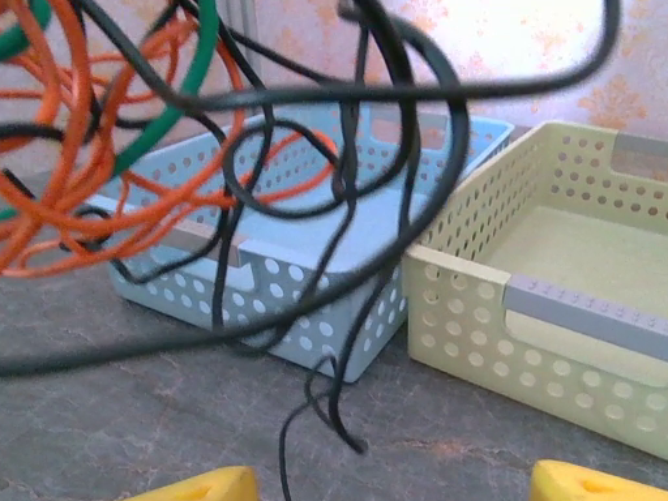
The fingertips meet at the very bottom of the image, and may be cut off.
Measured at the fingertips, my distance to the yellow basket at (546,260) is 34.6 cm.
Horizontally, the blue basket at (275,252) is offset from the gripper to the left.
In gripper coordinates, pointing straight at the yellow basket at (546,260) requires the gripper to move down.
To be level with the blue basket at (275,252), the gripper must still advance 16.0 cm.
